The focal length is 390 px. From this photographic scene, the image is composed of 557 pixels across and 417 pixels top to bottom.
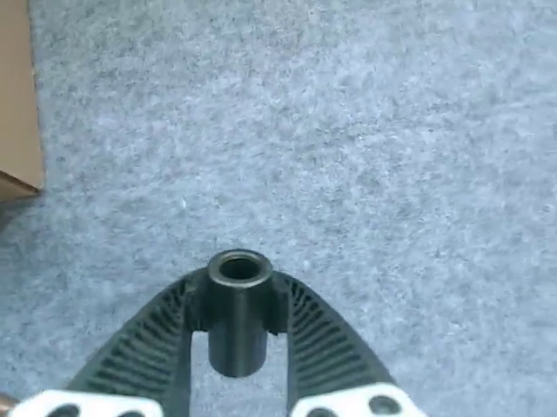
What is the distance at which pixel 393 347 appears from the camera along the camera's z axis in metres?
0.16

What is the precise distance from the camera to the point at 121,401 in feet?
0.24

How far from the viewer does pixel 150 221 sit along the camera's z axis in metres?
0.18

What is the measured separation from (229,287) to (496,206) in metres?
0.13

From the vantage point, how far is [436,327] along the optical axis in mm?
165

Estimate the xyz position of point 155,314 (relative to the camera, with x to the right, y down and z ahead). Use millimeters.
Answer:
(-33, 27, 102)

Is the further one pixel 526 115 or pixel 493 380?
pixel 526 115

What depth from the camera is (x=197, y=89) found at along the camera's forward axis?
199 mm

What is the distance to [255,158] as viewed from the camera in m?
0.19

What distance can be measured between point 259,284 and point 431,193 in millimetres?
105

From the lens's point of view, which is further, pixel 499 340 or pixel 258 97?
pixel 258 97

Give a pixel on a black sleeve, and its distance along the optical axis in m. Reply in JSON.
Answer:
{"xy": [237, 326], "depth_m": 0.112}

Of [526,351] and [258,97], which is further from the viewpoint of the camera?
[258,97]

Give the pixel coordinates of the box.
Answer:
[15,105]

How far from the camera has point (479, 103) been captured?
0.19m

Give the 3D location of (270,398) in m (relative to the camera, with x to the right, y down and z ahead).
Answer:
(-0.006, 0.079, 0.163)

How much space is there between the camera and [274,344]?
0.549 ft

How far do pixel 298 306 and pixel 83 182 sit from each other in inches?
5.43

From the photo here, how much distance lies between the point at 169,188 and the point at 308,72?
3.54 inches
